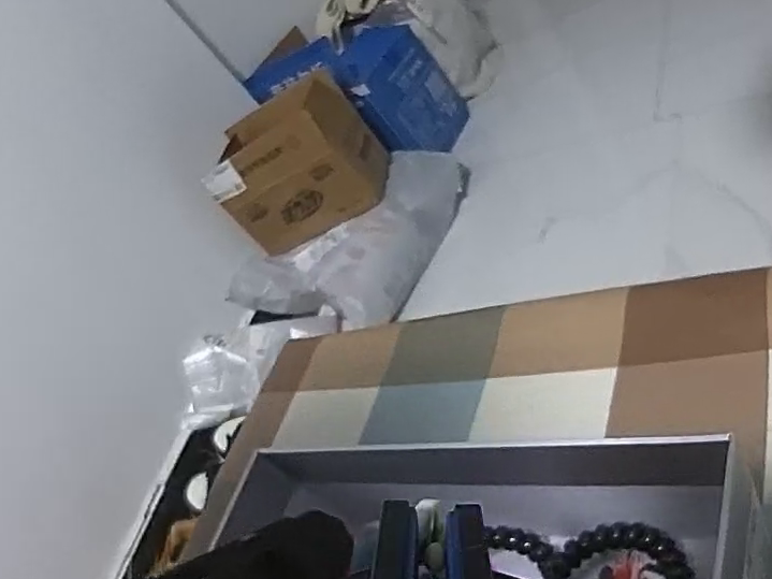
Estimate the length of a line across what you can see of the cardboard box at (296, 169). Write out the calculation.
Real size ≈ 29.2 cm
Edges: (232, 216), (362, 121)
Apparent size = √((362 − 232)² + (216 − 121)²) = 161 px
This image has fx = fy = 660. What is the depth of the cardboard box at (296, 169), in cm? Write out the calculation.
Depth = focal length × real size ÷ apparent size = 660 × 29.2 ÷ 161 = 119.7 cm
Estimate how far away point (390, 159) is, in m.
1.226
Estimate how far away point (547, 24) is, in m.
1.577
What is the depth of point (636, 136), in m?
1.079
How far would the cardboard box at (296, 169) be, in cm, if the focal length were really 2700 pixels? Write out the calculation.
Depth = focal length × real size ÷ apparent size = 2700 × 29.2 ÷ 161 = 489.7 cm
